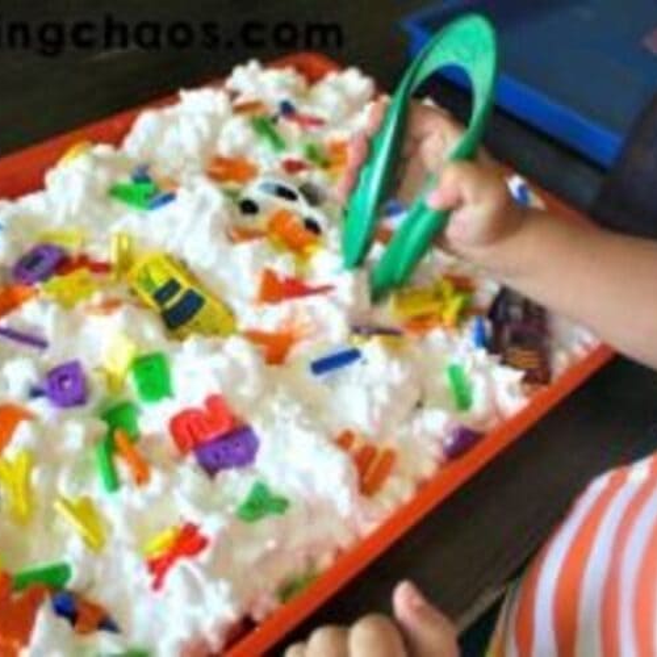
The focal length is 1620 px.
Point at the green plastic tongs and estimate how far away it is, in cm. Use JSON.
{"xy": [385, 151], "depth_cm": 80.4}
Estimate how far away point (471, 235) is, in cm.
79.3
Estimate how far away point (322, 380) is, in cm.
79.8
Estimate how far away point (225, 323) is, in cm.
81.9
